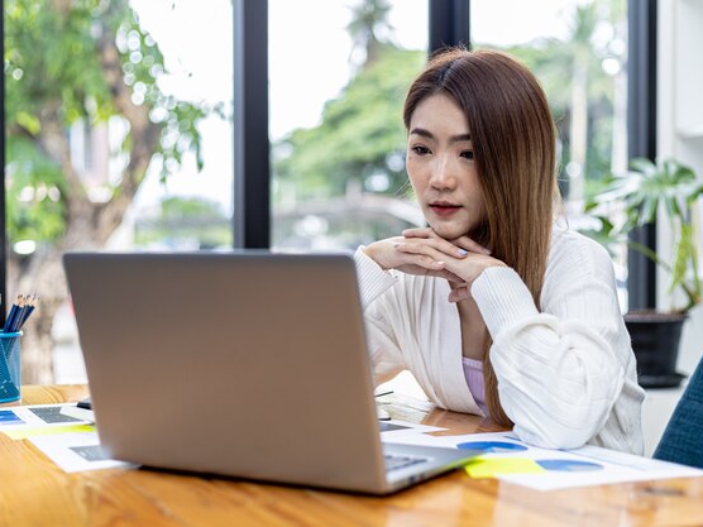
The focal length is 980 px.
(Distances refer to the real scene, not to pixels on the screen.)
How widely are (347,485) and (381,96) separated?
27.8 feet

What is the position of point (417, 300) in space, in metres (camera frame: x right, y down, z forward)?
(0.11, 0.06, 1.67)

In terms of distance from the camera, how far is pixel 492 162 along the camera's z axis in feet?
4.91

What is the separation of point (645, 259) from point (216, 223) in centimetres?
543

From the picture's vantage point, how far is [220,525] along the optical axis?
853mm

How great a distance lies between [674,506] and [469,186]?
0.73 m

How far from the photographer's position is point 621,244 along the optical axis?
3.11 metres

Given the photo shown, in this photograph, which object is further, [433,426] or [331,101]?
[331,101]

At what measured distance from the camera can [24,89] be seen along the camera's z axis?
4.31m

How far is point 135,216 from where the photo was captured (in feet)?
23.8

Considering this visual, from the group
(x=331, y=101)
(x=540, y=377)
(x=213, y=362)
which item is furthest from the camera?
(x=331, y=101)

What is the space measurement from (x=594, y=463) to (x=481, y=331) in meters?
0.51

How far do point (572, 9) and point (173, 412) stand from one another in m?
3.50

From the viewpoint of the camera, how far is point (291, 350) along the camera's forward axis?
0.92 m

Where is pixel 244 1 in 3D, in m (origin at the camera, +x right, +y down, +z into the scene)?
(-0.29, -0.70, 2.63)

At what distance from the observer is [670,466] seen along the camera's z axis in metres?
1.06

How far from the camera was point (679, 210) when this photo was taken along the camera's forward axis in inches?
109

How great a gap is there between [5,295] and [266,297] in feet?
5.47

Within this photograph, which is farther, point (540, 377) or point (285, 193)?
point (285, 193)

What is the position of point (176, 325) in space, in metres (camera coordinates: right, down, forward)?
(-0.17, 0.06, 0.98)

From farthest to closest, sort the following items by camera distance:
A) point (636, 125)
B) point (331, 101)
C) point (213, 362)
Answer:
point (331, 101), point (636, 125), point (213, 362)

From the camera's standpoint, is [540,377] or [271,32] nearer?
[540,377]

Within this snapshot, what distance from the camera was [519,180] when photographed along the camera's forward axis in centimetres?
151
